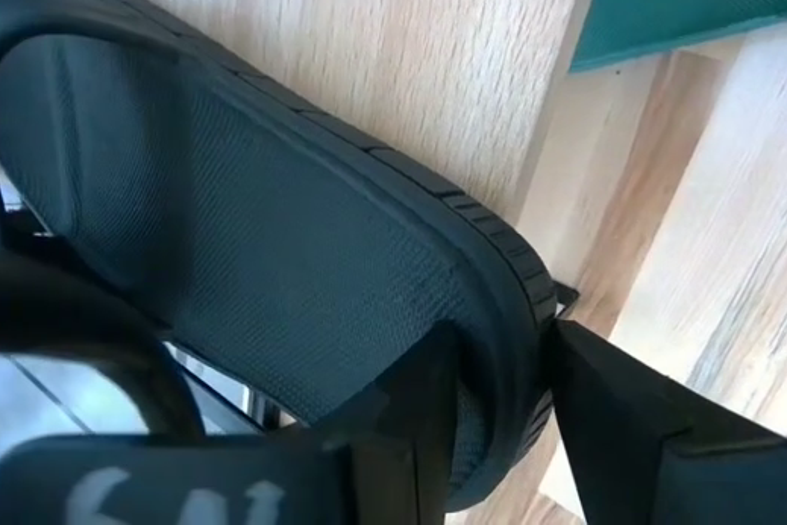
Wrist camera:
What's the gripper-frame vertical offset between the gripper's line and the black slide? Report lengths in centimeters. up by 2.0 cm
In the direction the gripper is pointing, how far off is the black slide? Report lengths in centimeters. around 2.1 cm
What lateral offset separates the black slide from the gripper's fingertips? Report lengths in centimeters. left by 5.9 cm
